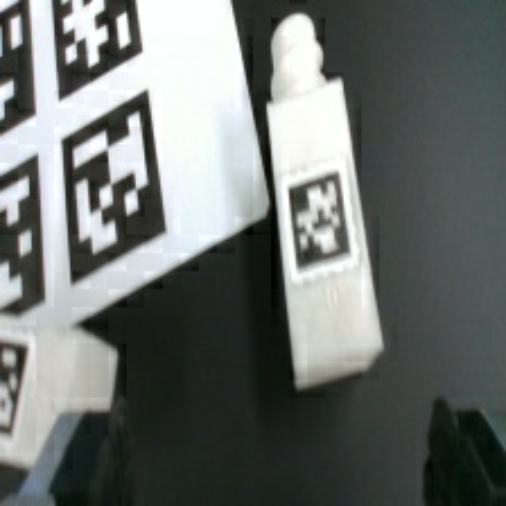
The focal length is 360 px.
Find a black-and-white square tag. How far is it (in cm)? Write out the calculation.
Pixel: (93, 37)
Endpoints: (57, 49), (138, 42)
Span in the image = √((138 − 57)² + (49 − 42)²) = 81 px
True span ≈ 4.7 cm
Depth = focal length × true span ÷ span in the image = 360 × 4.7 ÷ 81 = 20.9 cm
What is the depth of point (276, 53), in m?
0.16
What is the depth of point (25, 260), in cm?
17.7
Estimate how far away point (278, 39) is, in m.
0.16
